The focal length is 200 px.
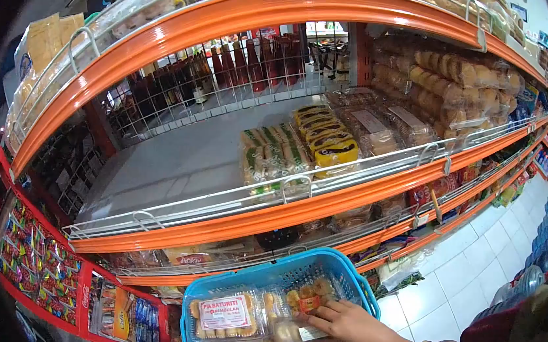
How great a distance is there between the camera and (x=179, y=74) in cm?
61.2

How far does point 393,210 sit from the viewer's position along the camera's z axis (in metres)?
0.39

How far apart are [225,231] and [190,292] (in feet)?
0.80

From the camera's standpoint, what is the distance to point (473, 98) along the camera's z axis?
21.3 cm

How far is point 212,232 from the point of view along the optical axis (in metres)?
0.28

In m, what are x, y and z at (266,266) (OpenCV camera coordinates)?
(-0.018, 0.201, 0.393)

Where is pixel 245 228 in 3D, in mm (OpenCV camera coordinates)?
(-41, 84, 282)

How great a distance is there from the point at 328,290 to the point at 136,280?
21.18 inches

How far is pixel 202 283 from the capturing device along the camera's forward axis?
0.39 m

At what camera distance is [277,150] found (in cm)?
28.5

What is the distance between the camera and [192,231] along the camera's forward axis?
0.909 feet

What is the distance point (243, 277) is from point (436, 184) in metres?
0.53

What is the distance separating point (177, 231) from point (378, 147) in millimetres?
335

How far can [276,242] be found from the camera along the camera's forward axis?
0.41m

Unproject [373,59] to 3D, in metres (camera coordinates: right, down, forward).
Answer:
(0.270, -0.313, 0.447)

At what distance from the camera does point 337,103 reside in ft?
1.32

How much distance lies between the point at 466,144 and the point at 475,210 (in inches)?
39.24
